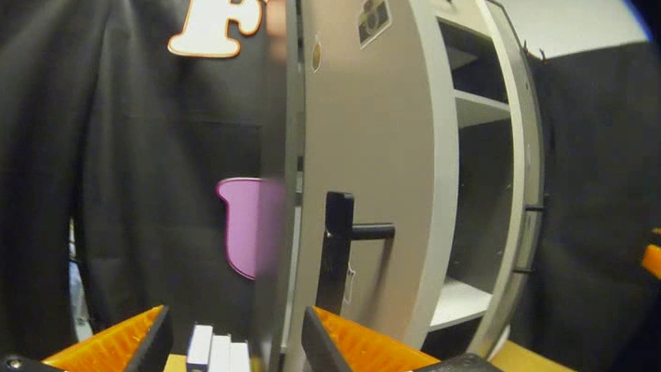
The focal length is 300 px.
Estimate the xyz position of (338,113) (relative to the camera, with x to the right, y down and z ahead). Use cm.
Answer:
(1.0, -7.0, 25.4)

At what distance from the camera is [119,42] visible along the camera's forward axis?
519 millimetres

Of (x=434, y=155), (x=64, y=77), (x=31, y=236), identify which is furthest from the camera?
(x=64, y=77)

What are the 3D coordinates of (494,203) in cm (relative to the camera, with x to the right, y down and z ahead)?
(37.8, 4.3, 60.2)

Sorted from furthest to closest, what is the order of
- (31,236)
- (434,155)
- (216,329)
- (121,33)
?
(216,329)
(121,33)
(31,236)
(434,155)

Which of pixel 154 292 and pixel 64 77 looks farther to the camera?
pixel 154 292

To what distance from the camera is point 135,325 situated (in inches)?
3.70

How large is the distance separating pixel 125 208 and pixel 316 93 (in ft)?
1.778

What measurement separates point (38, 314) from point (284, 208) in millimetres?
482

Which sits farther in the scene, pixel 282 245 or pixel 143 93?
pixel 143 93

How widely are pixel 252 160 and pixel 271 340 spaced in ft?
1.533

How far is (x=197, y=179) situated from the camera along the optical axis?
0.642 m

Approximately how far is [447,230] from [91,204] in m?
0.672

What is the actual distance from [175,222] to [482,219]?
0.728m

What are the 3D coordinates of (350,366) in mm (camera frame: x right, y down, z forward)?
(12, 71, 88)

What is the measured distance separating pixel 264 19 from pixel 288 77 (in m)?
0.450

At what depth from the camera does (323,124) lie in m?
0.294

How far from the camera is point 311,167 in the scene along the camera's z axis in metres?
0.332

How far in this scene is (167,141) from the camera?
60.5 cm

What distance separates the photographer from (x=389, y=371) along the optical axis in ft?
0.277

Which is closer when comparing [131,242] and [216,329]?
[131,242]

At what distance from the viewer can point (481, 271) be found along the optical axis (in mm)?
612

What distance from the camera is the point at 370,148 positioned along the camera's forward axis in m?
0.197
